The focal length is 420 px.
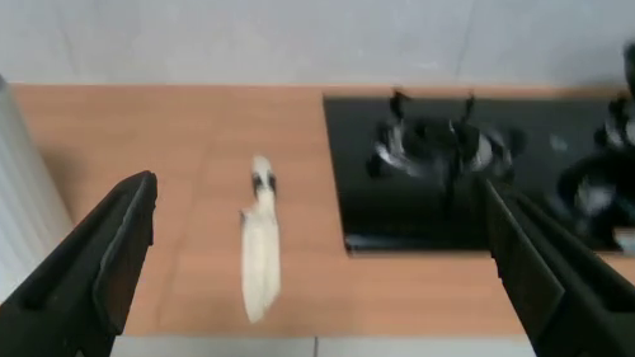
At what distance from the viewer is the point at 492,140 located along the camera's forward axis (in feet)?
2.068

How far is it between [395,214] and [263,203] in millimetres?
153

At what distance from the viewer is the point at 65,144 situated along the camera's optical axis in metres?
0.599

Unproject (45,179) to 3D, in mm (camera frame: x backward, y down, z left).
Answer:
(-394, 1, 272)

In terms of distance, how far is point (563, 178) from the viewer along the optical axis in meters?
0.576

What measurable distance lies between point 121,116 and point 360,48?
1.470 ft

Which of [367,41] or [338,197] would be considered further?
[367,41]

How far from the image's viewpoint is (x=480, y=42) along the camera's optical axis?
820 millimetres

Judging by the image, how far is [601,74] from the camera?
87.9 centimetres

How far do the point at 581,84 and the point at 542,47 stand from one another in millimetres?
130

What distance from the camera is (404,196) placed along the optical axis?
0.514 m

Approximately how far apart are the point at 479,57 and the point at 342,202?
514 millimetres

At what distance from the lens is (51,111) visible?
671mm

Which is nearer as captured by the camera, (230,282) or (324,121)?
(230,282)

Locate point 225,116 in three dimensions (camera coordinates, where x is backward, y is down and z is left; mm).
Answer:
(-664, -100, 149)

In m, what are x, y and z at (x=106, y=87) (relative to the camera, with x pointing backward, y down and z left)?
(-0.750, -0.170, 0.393)

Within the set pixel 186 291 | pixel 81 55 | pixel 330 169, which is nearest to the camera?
pixel 186 291

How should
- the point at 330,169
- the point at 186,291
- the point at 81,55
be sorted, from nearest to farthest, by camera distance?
the point at 186,291 → the point at 330,169 → the point at 81,55

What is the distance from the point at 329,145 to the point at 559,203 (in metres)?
0.300

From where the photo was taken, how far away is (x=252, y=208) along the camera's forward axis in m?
0.482

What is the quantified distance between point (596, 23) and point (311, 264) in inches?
29.40

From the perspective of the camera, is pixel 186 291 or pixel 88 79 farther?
pixel 88 79

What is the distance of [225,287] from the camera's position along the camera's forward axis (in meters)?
0.389
